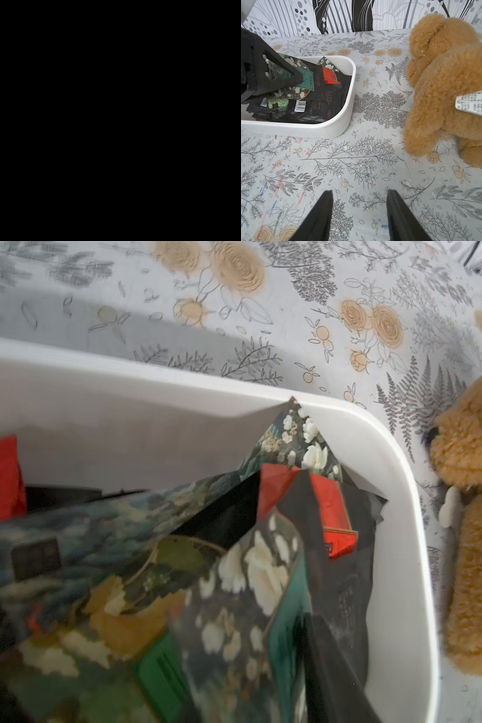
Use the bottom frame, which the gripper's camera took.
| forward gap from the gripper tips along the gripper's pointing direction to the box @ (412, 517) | 6.7 cm. |
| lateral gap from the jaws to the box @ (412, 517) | 7.6 cm right. |
